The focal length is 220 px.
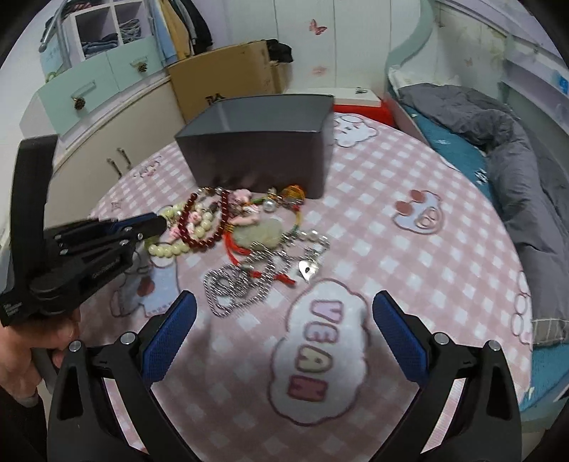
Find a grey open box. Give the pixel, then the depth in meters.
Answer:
[260, 160], 0.179 meters

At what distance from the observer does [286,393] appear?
0.341 feet

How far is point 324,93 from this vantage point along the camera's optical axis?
1.253 metres

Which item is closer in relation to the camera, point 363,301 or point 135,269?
point 363,301

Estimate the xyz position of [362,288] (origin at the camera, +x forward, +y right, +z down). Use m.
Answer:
(0.140, 0.054, 0.038)

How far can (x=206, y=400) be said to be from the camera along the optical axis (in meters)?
0.103

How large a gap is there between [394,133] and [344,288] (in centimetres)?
23.1

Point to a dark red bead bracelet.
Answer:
(199, 245)

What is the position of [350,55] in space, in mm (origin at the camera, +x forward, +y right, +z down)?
(1110, 468, -1233)

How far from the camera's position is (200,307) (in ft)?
0.476

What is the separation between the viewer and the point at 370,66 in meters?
1.151

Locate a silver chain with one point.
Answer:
(242, 284)

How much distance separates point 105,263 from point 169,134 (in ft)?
3.435

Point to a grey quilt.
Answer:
(498, 142)

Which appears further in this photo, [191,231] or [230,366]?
[191,231]

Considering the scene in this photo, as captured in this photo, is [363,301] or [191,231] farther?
[191,231]

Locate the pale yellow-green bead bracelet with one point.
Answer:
(167, 251)

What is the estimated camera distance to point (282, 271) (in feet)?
0.513

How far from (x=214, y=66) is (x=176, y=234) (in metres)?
0.940

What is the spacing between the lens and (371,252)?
15.6 cm

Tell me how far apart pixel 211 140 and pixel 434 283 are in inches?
8.43

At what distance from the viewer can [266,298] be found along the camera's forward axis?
0.145 m
